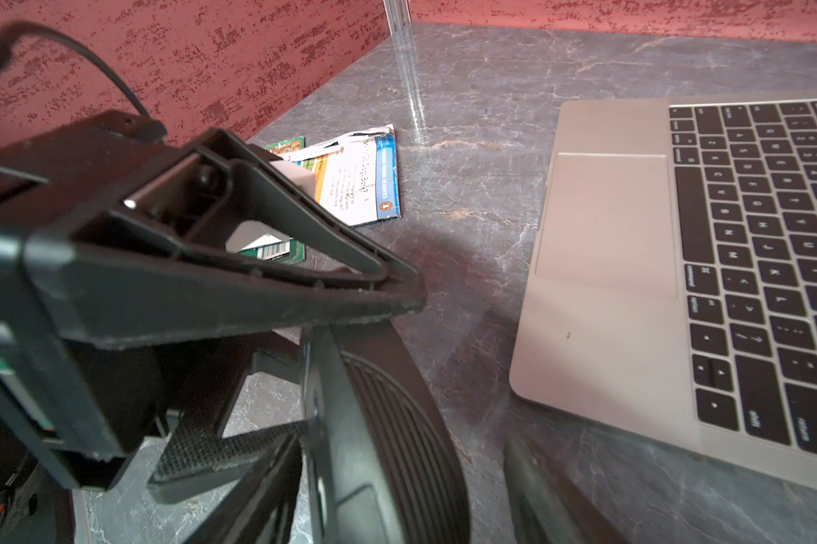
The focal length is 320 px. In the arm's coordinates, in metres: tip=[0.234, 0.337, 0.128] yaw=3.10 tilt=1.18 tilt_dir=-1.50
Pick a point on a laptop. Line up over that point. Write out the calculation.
Laptop: pixel (692, 329)
Spot straight below the gripper: (453, 500)
Error right in the picture ≈ 0.150 m
Error up in the picture ≈ 0.075 m
Picture right, in the arm's axes = (cos(yaw), sin(yaw)) = (cos(3.10), sin(3.10)) = (-0.999, 0.042)
Picture up, in the arm's axes = (-sin(yaw), cos(yaw)) = (-0.042, -0.999)
Move = error right × picture right + error up × picture up = 0.150 × (-0.999, 0.042) + 0.075 × (-0.042, -0.999) = (-0.153, -0.069) m
Target = tip + move = (0.234, 0.337) + (-0.153, -0.069) = (0.081, 0.268) m
Distance to move = √((-0.153)² + (-0.069)²) = 0.168 m
Lined up already (within 0.02 m)? 0.168 ≥ 0.02, so no
